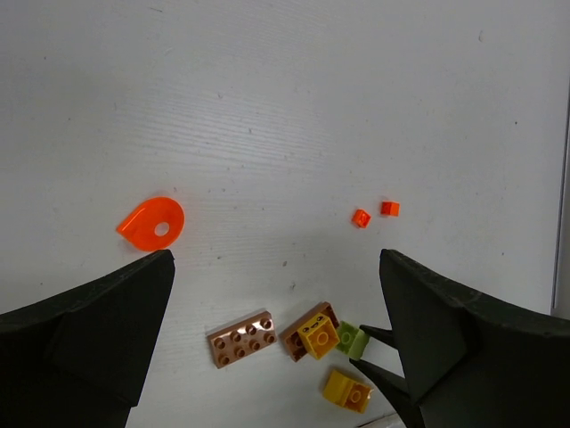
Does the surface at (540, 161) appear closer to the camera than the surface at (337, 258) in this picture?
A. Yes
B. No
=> B
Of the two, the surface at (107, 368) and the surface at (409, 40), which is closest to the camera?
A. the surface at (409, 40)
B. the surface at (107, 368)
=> B
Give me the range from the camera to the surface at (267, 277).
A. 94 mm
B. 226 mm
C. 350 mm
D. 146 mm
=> C
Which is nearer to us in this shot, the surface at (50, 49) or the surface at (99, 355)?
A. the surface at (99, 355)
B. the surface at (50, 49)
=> A
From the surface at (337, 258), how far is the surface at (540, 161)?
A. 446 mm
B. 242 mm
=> A
